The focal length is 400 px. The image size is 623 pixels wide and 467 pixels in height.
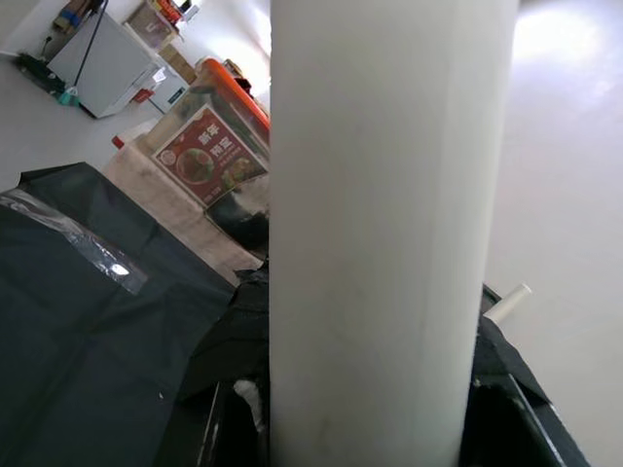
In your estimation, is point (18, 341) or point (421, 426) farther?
point (18, 341)

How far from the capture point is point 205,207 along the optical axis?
1010mm

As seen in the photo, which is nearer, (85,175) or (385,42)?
(385,42)

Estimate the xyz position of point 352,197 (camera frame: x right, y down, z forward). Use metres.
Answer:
(0.005, -0.005, 0.053)

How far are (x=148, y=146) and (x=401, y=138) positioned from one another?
100.4cm

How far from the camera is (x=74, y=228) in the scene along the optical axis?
0.455 metres

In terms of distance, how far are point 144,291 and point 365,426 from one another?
47.0 centimetres

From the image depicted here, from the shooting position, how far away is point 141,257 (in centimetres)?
53.2

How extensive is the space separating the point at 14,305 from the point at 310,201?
0.350m

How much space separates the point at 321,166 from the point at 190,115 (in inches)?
38.79

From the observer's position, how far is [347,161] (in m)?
0.053

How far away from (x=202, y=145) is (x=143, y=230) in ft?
1.357

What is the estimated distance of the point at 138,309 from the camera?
43.4cm

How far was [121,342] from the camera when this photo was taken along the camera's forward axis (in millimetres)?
372

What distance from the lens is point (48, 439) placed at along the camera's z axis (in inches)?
9.91

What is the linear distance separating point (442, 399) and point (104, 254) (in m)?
0.486

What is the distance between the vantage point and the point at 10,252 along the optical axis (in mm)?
347

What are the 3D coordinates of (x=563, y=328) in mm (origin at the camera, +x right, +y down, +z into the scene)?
(503, 193, 785)

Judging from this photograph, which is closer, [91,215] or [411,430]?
[411,430]

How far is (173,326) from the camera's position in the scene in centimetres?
46.6

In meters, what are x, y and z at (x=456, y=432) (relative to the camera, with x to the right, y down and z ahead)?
(0.022, 0.031, 0.060)

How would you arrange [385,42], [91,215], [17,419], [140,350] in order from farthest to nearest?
[91,215], [140,350], [17,419], [385,42]

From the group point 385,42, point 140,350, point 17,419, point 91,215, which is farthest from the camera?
point 91,215
